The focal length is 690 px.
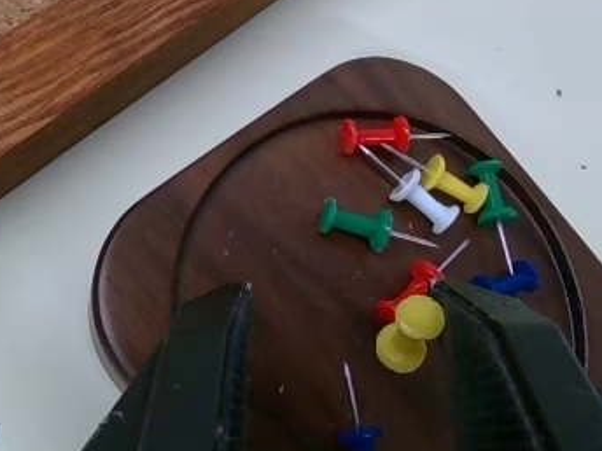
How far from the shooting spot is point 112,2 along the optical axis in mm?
126

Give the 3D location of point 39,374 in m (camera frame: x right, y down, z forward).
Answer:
(-0.045, 0.026, 0.117)

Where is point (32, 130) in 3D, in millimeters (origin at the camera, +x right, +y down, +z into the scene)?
(-45, -16, 114)

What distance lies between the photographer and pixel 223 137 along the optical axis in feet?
0.470

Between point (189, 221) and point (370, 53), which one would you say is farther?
point (370, 53)

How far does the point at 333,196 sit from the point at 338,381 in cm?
3.7

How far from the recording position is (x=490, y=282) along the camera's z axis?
5.71 inches

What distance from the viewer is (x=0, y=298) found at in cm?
11.8

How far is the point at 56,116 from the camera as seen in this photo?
0.380 feet

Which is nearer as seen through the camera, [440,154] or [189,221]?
[189,221]

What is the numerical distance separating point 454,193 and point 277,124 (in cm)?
4.2

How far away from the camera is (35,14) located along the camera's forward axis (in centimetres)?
12.0

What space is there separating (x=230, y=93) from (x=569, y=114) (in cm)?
8.7

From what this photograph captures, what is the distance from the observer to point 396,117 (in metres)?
0.150

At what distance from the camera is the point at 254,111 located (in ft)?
0.483

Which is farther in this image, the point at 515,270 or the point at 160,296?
the point at 515,270

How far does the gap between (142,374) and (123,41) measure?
74 millimetres

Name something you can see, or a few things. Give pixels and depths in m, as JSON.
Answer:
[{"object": "small multicoloured plastic-headed pushpins", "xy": [380, 228], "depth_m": 0.139}]
